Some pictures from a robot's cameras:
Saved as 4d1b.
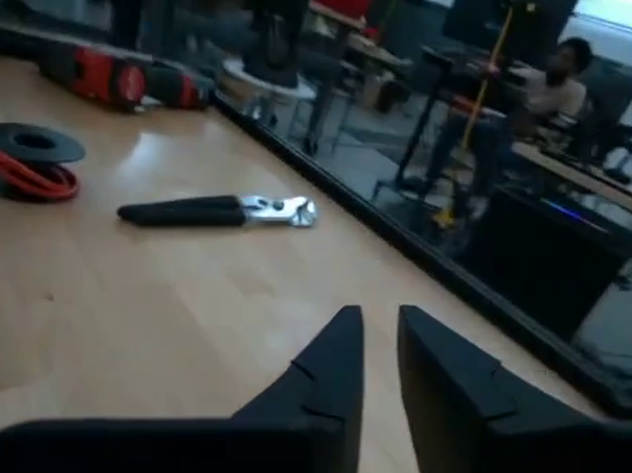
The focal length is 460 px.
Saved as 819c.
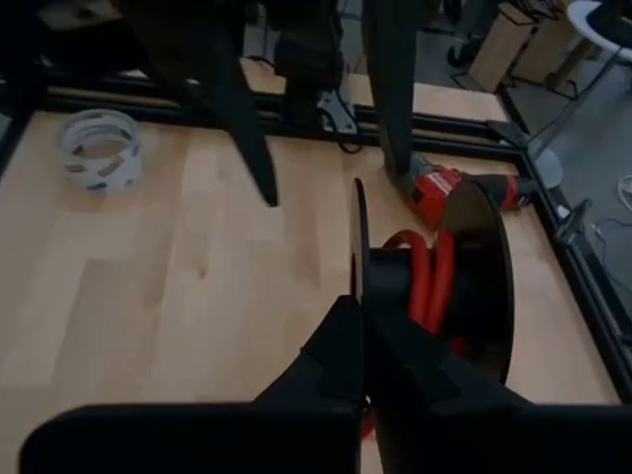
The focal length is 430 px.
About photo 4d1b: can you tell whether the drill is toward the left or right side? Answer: left
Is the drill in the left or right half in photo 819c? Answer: right
